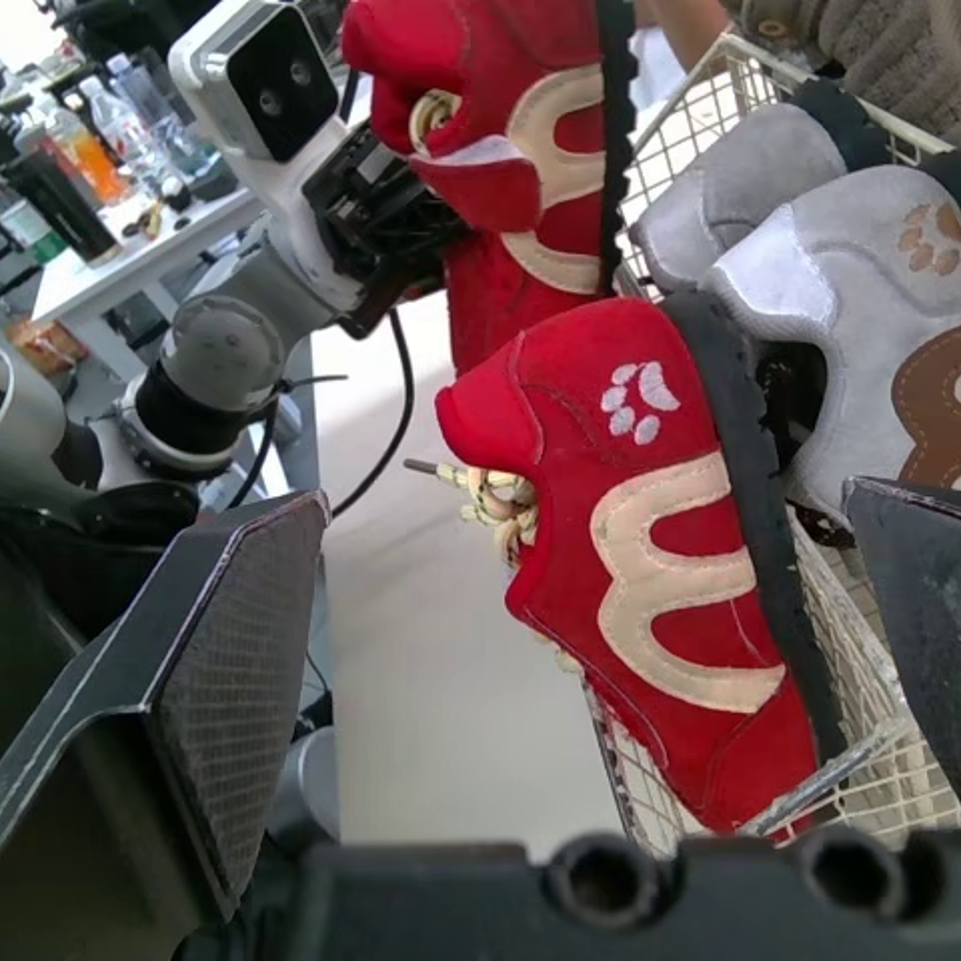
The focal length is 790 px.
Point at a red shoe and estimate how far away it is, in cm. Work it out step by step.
Location: (621, 405)
Edges: (519, 619), (785, 520)
Apparent span = sqrt((785 - 519)^2 + (619 - 520)^2) = 284 px
Physical span: about 6.6 cm
Depth = focal length * physical span / apparent span = 790 * 6.6 / 284 = 18.4 cm
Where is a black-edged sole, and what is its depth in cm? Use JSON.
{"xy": [715, 345], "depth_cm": 17.6}
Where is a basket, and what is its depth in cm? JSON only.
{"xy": [887, 789], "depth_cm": 20.7}
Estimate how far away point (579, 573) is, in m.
0.184
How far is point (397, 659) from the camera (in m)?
0.411
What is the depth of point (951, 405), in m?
0.177
